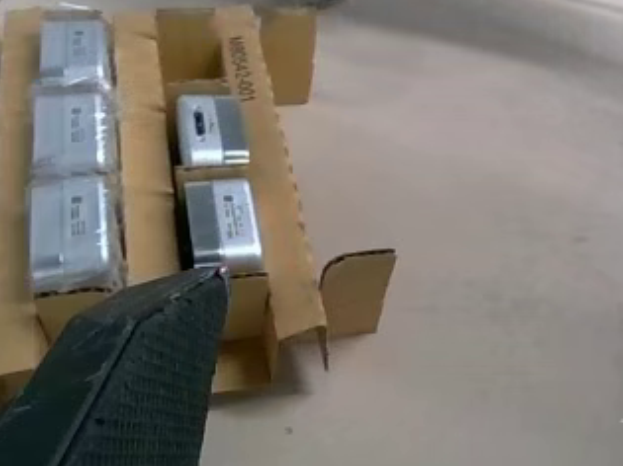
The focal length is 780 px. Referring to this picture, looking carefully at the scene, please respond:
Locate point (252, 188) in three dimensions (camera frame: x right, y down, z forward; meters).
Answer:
(-0.020, -0.016, 0.279)

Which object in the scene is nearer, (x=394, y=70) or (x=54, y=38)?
(x=54, y=38)

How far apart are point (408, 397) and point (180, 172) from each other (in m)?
0.114

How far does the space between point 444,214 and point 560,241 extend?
0.177ft

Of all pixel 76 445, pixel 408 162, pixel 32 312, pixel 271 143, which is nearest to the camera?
pixel 76 445

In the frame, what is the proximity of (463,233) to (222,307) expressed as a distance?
24.9cm

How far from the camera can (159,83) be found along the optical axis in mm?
313

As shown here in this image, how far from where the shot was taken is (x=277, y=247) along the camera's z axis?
0.864ft

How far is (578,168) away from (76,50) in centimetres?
23.0

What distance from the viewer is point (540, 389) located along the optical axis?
0.951 feet

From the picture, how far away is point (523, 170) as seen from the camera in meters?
0.369

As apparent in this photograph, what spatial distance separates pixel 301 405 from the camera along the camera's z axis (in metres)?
0.285

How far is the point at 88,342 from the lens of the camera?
7.7cm

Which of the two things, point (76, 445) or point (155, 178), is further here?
point (155, 178)

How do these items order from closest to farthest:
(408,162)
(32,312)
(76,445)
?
1. (76,445)
2. (32,312)
3. (408,162)

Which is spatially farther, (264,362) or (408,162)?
(408,162)

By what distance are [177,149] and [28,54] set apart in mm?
74

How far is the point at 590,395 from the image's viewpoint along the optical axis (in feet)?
0.947

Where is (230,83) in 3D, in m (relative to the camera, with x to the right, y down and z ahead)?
(-0.031, -0.059, 0.316)

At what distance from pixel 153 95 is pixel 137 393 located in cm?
24.6

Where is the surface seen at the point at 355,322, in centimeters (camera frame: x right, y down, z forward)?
(1.7, 3.3, 29.1)

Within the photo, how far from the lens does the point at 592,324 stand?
1.019 feet

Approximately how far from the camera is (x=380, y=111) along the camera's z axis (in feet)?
1.284
